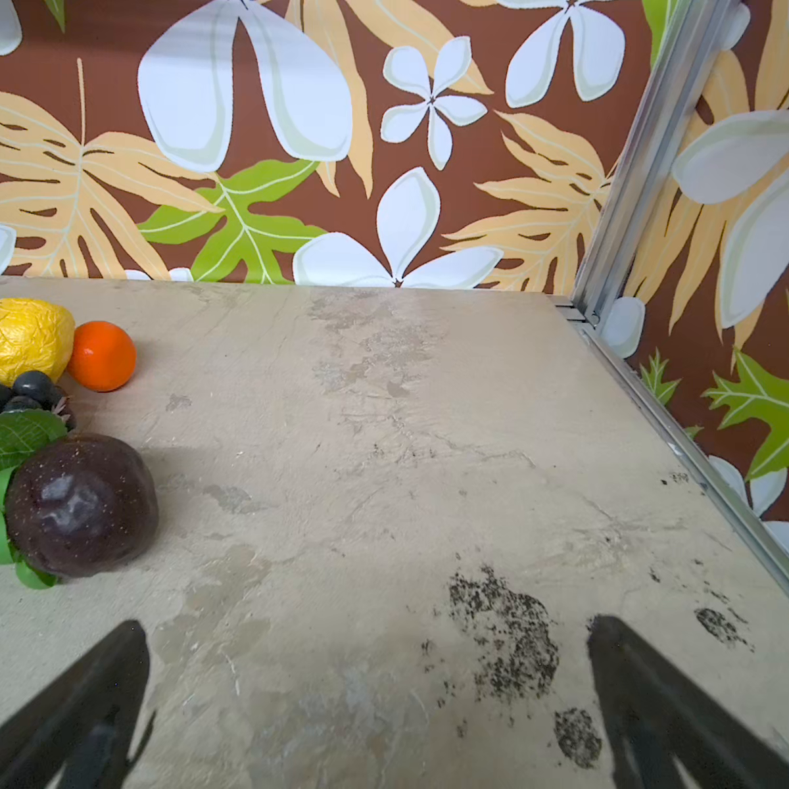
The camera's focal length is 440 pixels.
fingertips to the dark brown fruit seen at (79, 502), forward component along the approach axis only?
0.079 m
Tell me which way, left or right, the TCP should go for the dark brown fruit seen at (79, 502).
left
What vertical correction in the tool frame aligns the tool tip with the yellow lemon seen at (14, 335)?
up 0.006 m
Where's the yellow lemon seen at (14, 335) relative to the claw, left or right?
left
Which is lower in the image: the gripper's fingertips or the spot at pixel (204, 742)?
the spot at pixel (204, 742)
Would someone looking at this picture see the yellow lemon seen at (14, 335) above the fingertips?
yes
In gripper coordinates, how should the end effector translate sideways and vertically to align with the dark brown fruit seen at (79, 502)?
left 0.116 m, down 0.029 m
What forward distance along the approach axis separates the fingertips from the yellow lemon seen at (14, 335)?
0.168 m
